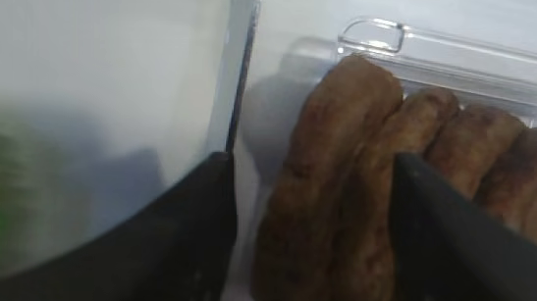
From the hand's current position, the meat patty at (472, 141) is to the right.
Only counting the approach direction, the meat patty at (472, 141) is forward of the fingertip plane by 3.4 centimetres.
